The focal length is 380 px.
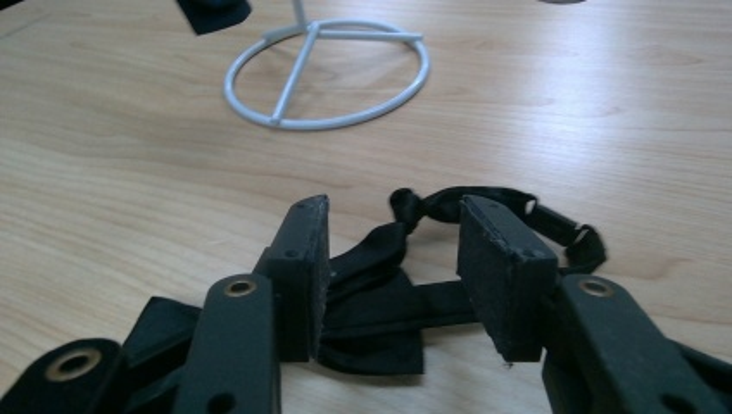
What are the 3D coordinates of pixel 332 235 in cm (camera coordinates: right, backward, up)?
(-1.4, -16.2, -1.2)

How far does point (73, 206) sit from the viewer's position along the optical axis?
0.189 metres

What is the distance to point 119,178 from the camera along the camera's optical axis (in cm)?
19.9

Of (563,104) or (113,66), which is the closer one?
(563,104)

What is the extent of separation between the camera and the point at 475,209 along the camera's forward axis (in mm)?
93

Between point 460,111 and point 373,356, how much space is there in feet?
0.478

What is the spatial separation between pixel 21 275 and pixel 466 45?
280mm

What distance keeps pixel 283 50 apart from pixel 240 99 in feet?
0.212

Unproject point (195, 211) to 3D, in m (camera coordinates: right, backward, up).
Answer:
(-0.081, -0.178, -0.002)

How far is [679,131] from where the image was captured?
185 millimetres

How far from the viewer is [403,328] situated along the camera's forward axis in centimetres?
12.0

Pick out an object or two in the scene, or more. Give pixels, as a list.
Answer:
- white wire rack [328, 73]

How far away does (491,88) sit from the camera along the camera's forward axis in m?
0.222

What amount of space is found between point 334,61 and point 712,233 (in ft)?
0.739

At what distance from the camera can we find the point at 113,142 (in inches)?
8.74

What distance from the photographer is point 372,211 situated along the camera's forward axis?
0.552 feet

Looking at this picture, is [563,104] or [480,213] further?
[563,104]

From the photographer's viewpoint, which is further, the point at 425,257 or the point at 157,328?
the point at 425,257
